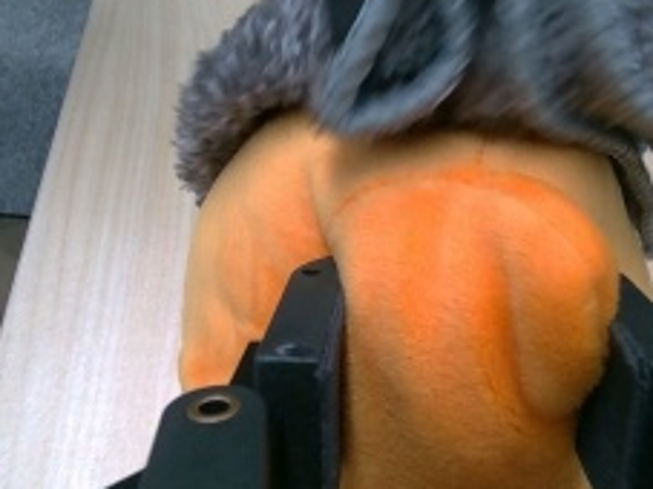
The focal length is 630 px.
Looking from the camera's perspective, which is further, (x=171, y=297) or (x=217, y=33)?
(x=217, y=33)

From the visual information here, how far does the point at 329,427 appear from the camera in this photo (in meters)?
0.071

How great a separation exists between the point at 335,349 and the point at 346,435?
0.015m

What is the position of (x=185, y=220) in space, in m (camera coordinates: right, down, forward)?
(-0.052, -0.009, 0.240)

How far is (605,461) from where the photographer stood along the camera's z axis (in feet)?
0.236

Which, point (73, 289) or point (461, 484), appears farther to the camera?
point (73, 289)

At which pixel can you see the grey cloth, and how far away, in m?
(501, 44), 0.075 m

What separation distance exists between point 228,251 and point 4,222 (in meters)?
0.308

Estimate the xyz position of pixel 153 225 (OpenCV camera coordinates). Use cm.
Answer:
(-6.2, -0.7, 23.7)

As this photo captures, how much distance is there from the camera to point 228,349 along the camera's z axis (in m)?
0.103

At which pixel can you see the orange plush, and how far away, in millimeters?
(458, 289), 76 millimeters

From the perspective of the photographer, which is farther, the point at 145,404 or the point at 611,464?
the point at 145,404

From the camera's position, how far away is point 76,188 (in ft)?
0.803

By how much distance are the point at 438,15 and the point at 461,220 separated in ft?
0.082

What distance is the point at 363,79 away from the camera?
0.079 m

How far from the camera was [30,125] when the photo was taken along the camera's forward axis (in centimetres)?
122.0

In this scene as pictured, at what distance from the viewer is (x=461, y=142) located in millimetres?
84

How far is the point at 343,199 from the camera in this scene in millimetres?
86
